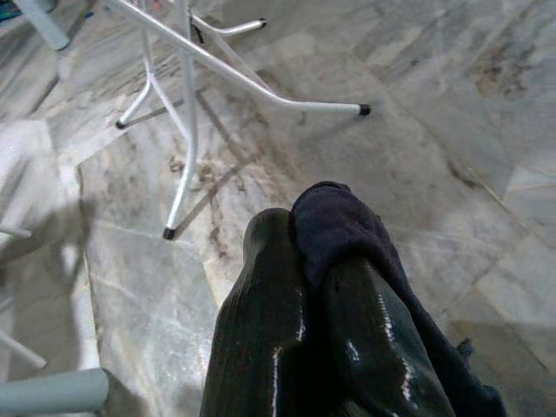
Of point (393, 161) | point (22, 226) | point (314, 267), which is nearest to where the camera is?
point (314, 267)

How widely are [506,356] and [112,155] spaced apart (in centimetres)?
112.9

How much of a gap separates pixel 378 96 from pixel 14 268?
1127mm

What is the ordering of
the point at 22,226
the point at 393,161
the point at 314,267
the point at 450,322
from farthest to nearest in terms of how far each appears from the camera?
the point at 22,226
the point at 393,161
the point at 450,322
the point at 314,267

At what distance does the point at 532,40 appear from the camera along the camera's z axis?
33.75 inches

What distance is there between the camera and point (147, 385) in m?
0.747

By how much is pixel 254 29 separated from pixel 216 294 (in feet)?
2.930

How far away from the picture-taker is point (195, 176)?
96.8cm

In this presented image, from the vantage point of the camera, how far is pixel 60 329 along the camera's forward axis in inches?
34.56

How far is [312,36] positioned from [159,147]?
1.914 feet

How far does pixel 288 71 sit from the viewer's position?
3.442 ft

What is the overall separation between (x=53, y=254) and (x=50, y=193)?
23.6 cm

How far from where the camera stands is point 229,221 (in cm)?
87.0

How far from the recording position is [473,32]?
3.007 ft

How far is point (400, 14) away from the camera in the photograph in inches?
40.28

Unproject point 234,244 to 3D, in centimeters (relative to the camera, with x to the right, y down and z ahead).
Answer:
(-11.1, 8.8, 83.9)

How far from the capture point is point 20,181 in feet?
3.901

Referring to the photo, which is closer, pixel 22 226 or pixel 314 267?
pixel 314 267

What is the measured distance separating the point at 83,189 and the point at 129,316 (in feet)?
1.528

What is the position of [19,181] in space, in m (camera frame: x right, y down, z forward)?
(-0.886, -0.089, 1.189)

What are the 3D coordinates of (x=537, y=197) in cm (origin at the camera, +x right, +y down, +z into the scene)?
(50.6, -1.9, 69.1)

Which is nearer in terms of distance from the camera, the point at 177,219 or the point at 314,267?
the point at 314,267

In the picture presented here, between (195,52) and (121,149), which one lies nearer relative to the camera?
(195,52)
